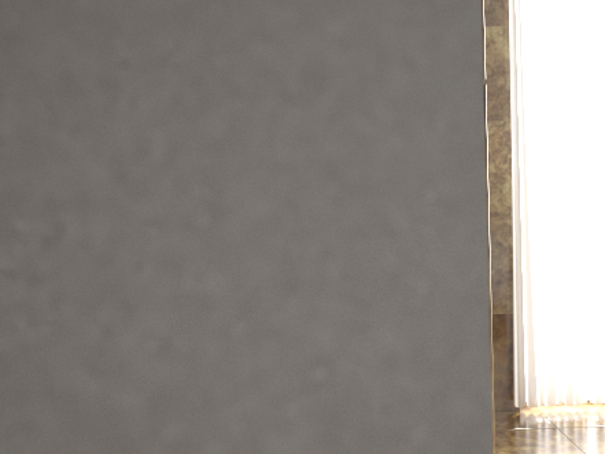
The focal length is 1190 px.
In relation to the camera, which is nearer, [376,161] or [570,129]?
[376,161]

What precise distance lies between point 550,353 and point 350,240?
418cm

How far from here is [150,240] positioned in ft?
1.94

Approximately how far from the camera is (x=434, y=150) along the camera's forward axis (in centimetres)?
60

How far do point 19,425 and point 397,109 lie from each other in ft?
0.78

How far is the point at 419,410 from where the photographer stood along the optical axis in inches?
24.5

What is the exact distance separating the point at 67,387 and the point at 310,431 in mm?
120

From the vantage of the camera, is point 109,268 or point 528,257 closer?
point 109,268

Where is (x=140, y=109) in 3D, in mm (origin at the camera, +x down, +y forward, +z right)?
(-57, 579, -79)

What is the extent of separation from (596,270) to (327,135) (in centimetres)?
421

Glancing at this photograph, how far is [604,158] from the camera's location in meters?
4.62

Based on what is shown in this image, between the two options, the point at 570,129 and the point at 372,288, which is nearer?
the point at 372,288

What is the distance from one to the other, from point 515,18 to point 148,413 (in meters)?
4.06

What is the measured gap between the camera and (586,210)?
464cm

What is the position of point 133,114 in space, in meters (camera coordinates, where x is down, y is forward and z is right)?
(-0.05, 0.58, -0.08)

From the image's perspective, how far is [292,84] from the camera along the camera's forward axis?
588 mm

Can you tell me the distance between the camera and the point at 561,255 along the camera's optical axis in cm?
465

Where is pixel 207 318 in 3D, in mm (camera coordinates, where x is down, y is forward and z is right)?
(43, 601, -47)

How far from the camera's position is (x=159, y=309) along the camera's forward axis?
1.96ft

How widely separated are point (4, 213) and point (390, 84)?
0.20 meters

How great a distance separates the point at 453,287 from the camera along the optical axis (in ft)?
2.02
